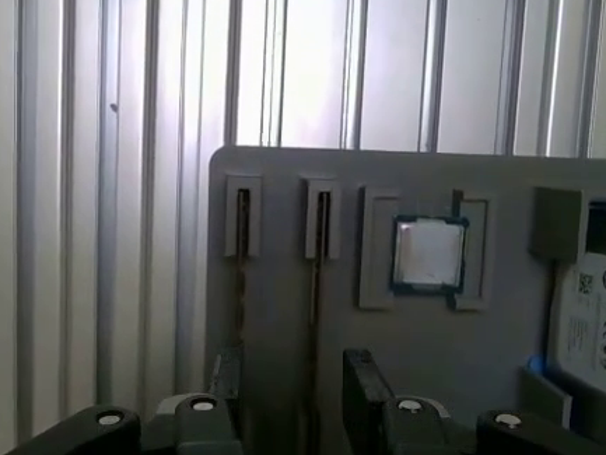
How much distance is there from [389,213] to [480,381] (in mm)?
101

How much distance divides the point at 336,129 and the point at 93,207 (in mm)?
126

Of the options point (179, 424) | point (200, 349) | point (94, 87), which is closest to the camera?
point (179, 424)

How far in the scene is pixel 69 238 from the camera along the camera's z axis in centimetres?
26.5

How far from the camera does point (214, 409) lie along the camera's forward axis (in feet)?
0.37

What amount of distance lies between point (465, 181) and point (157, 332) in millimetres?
170

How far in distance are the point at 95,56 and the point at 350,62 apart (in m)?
0.12

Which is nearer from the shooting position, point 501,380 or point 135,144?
point 135,144

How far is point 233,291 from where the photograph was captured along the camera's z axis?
10.53 inches

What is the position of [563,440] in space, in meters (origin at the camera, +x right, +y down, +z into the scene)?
(0.048, 0.039, 0.107)

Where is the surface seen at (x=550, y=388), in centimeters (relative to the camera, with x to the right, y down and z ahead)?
(11.4, 7.5, 26.7)

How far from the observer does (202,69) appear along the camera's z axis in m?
0.26

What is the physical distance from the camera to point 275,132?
27.1cm

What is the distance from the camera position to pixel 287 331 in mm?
273

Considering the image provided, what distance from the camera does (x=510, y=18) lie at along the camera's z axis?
0.921 feet

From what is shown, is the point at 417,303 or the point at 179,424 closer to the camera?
the point at 179,424

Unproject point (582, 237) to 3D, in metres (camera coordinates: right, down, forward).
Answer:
(0.120, 0.004, 0.248)

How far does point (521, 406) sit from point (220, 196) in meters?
0.19

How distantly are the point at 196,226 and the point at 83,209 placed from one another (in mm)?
57

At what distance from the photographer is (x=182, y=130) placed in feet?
0.87

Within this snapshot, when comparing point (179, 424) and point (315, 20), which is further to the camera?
point (315, 20)

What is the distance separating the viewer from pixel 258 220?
0.807 feet

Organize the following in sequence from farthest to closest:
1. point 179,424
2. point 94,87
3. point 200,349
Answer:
point 200,349 → point 94,87 → point 179,424
